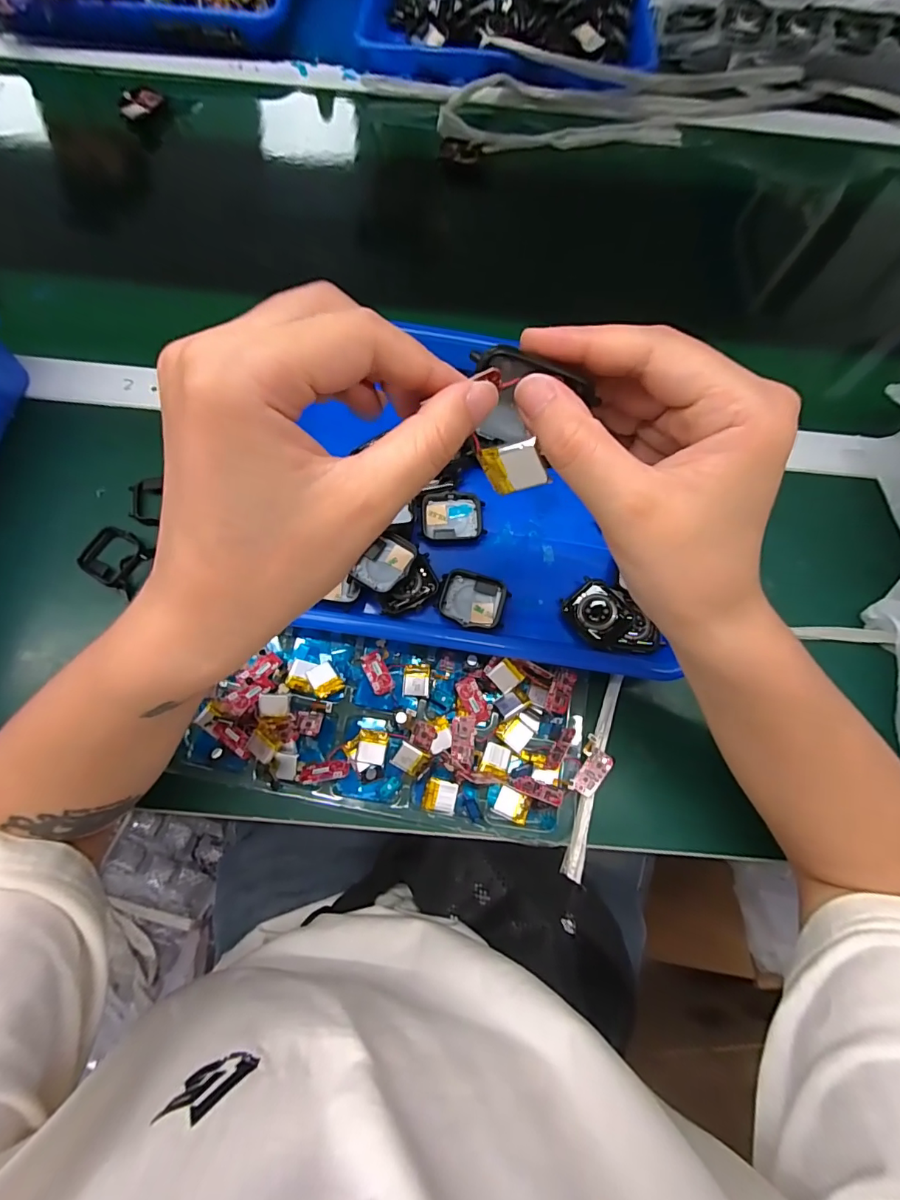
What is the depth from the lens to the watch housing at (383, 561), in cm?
32.0
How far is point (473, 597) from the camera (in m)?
0.32
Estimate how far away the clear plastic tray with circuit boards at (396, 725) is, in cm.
30.7
